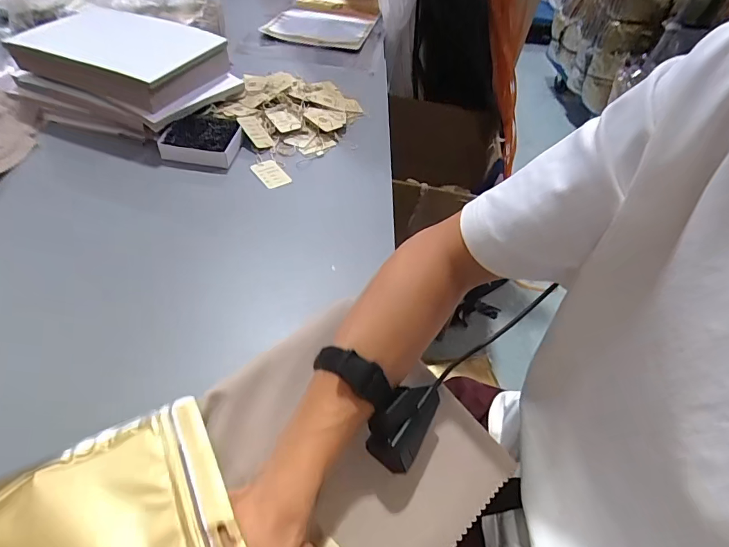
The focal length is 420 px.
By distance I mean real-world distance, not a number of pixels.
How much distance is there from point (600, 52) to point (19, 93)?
2.236m

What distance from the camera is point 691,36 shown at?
1.833 meters

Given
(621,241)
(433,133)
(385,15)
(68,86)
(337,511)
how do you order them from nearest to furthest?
(621,241) → (337,511) → (68,86) → (385,15) → (433,133)

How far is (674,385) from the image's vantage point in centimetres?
24.2

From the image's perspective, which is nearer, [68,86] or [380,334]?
[380,334]

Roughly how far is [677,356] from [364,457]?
0.223 metres

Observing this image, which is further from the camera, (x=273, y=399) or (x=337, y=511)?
(x=273, y=399)

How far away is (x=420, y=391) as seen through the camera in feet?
1.146

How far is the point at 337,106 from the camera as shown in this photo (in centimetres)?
75.8

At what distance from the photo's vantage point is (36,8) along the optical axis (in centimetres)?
72.7

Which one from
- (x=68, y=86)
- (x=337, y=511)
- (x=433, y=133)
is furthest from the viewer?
(x=433, y=133)

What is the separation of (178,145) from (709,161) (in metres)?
0.597

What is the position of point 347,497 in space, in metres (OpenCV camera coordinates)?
(-0.014, 0.175, 0.327)

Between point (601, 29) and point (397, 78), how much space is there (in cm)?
139.3

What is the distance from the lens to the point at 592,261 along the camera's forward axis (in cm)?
28.9

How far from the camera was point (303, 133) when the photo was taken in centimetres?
69.9

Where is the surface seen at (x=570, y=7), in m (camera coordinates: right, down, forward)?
(1.068, -1.392, 2.316)

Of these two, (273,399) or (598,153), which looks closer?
(598,153)

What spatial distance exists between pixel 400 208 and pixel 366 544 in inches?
28.05

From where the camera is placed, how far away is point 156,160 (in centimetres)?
60.4

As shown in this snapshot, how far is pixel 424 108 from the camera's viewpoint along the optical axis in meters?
1.303

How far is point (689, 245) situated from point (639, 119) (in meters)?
0.079

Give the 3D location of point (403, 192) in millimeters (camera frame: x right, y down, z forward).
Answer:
(79, -174, 921)
